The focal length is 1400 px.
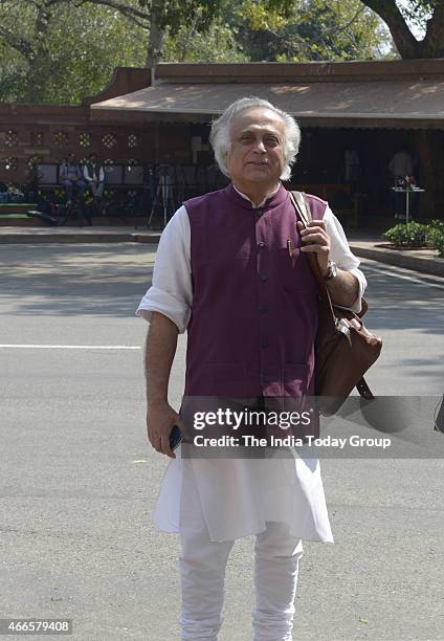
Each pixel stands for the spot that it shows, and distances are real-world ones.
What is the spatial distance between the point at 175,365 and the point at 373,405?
5.41m

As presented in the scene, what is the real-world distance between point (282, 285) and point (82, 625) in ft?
5.39

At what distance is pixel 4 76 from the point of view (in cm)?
5331

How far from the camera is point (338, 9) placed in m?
47.3

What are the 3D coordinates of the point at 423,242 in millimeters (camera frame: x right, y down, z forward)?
(3356, -1299, 23359)

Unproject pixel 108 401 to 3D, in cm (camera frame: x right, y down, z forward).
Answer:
(-78, 56, 964)

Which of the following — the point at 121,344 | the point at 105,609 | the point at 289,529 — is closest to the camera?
the point at 289,529

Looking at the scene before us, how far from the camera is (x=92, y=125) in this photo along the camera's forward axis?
32312mm

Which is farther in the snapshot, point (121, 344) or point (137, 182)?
point (137, 182)

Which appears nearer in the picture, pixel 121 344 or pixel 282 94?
pixel 121 344

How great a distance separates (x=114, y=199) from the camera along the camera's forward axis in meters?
32.3

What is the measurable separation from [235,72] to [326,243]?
27599mm

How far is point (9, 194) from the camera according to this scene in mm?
32688

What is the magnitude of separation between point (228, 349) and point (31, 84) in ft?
151

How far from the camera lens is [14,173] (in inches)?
1292

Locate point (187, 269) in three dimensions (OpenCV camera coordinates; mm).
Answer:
(-100, -149, 4121)

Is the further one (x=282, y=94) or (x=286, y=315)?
(x=282, y=94)

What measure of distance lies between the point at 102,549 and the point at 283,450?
2120mm

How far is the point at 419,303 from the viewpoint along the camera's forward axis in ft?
54.1

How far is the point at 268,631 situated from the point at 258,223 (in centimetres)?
119

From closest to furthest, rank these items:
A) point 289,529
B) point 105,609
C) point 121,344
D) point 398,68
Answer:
point 289,529, point 105,609, point 121,344, point 398,68

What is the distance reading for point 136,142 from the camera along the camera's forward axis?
3269 centimetres

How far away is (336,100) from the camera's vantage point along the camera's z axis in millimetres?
28891
